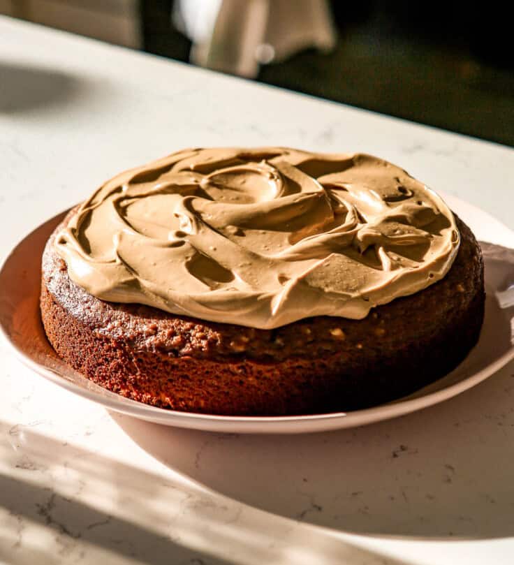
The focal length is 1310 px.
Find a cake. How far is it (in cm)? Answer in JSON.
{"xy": [264, 283], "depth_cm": 61.4}
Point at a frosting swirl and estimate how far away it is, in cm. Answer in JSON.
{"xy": [259, 237], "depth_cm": 65.5}
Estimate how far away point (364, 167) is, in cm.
72.3
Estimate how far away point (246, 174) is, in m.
0.717
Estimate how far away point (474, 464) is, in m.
0.606
